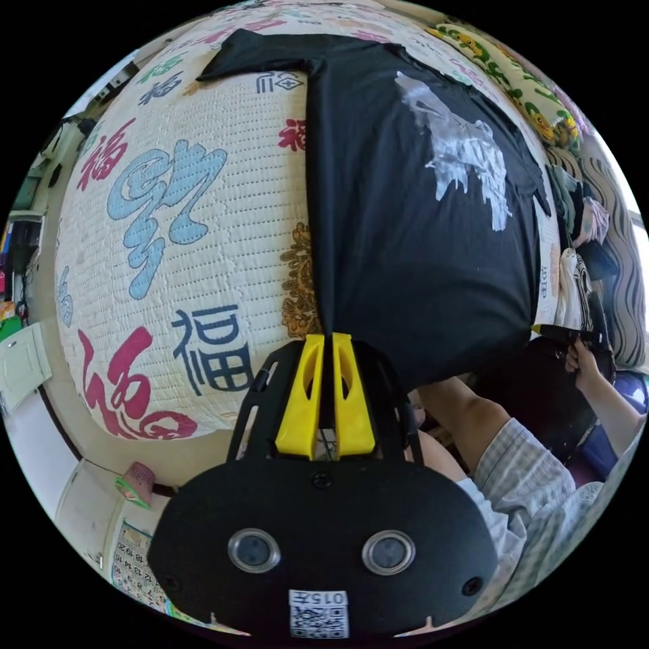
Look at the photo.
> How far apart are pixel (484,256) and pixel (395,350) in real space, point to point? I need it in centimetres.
They're about 18 centimetres apart.
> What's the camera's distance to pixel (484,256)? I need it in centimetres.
The camera is 19 centimetres from pixel (484,256).
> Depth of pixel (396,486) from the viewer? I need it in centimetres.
Pixel (396,486) sits about 4 centimetres away.
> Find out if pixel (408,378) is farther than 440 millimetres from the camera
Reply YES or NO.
NO
